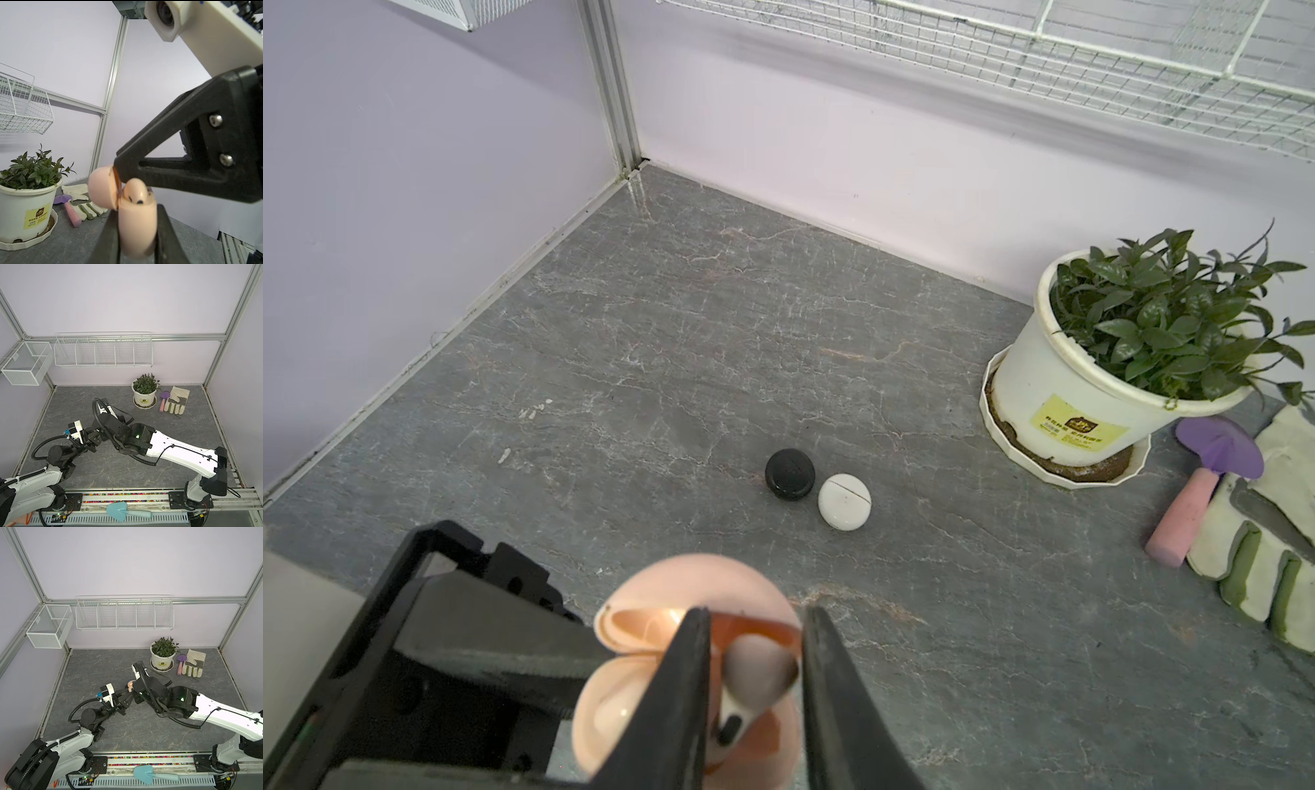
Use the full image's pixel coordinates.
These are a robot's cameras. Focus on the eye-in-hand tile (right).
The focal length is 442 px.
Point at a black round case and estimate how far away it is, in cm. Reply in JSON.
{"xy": [790, 475], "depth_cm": 44.0}
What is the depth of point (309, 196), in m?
0.416
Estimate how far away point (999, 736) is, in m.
0.342
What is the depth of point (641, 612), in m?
0.101
